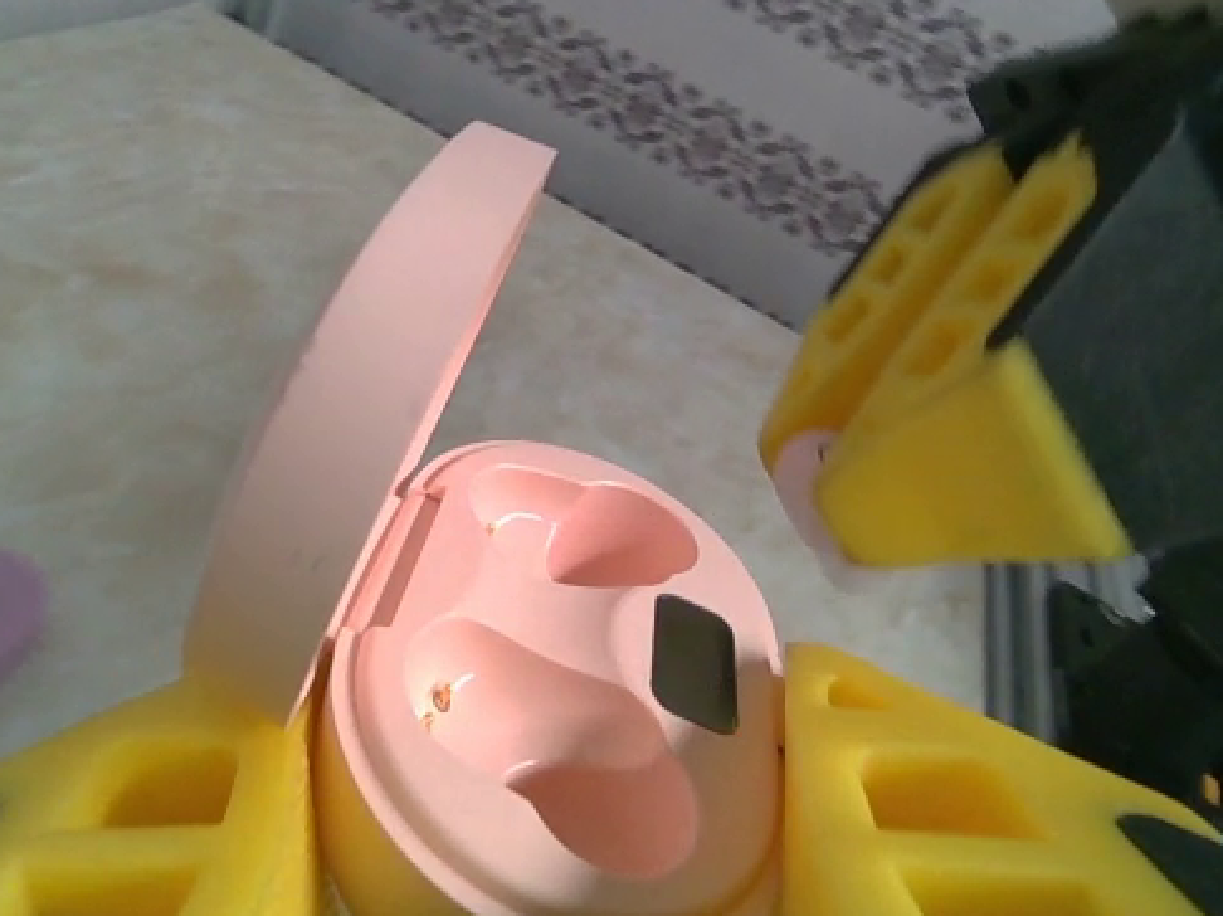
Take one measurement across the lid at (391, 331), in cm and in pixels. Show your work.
True size ≈ 5.0 cm
Edge pixels: (222, 681), (491, 126)
Apparent size = √((491 − 222)² + (681 − 126)²) = 617 px
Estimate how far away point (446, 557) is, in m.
0.09
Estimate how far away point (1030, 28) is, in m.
0.67
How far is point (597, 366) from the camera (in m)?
0.60
